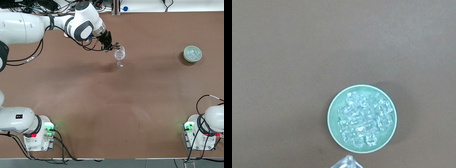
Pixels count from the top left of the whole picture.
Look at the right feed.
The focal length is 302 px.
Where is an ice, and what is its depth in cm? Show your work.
Pixel: (363, 118)
Opposite edges: (339, 120), (392, 120)
Apparent size = 392 - 339 = 53 px
Physical size ≈ 10.6 cm
Distance = focal length * physical size / apparent size = 302 * 10.6 / 53 = 60.4 cm
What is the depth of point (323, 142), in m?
0.642
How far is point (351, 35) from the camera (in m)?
0.625
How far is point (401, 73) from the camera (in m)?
0.627
